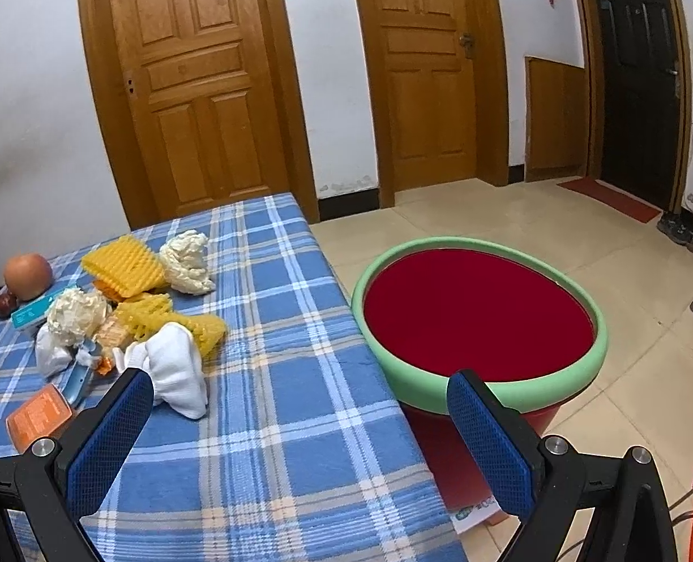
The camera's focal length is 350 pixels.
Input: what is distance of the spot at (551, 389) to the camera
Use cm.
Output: It's about 19.2 cm away.
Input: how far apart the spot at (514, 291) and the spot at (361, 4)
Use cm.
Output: Around 166.2 cm.
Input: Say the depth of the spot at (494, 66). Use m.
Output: 1.733 m.
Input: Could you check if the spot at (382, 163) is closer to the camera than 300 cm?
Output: yep
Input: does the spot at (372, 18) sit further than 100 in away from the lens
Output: nope
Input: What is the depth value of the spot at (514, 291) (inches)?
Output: It's about 15.1 in away.
